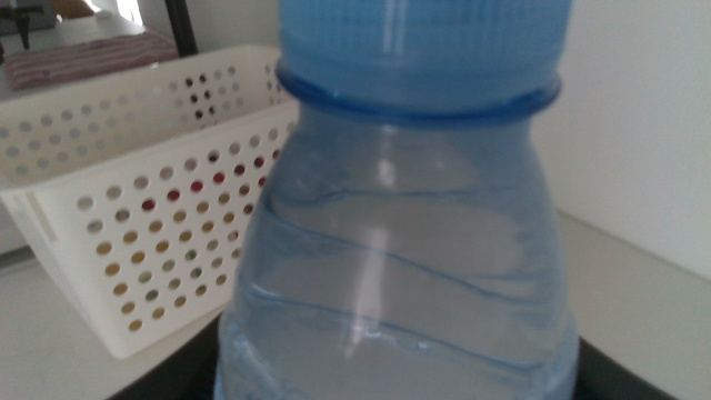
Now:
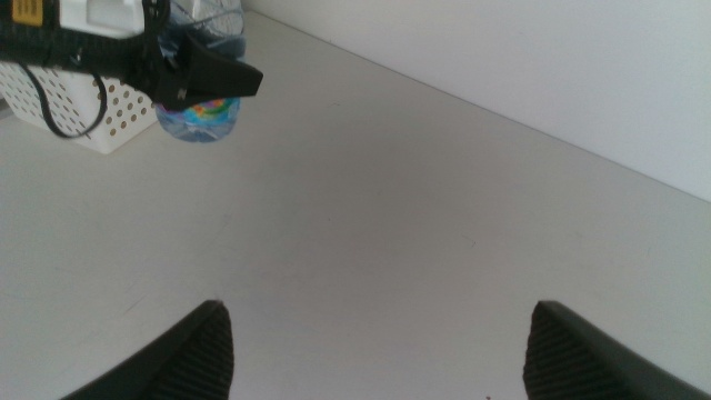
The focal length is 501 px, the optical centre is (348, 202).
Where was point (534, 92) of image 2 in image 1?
out of view
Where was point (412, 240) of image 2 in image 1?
out of view
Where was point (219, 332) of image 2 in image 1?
on the gripper
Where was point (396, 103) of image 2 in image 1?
[636, 322]
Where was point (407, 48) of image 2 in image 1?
[662, 221]
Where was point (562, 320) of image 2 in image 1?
on the gripper
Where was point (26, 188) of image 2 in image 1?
out of view
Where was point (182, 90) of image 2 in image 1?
moved
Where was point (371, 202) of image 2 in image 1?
out of view
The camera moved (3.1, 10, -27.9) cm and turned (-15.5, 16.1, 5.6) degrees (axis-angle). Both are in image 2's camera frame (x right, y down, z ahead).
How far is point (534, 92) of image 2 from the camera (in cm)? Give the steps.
Same point in image 1: out of view, so can't triangulate
Depth ≈ 59.2 cm
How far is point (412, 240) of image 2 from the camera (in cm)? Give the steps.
Same point in image 1: out of view, so can't triangulate
Depth ≈ 49.5 cm
